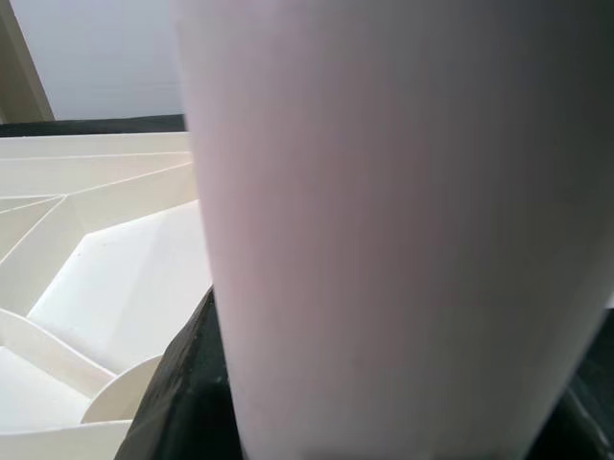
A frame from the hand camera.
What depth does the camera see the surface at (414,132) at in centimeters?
About 4.3 cm
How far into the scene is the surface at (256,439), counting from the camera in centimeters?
About 6.2 cm
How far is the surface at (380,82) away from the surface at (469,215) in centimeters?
About 1.9 cm
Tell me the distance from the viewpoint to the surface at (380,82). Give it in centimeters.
About 4.2 cm
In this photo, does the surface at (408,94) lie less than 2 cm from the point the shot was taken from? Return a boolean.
False
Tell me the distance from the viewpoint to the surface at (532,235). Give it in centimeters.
About 4.8 cm
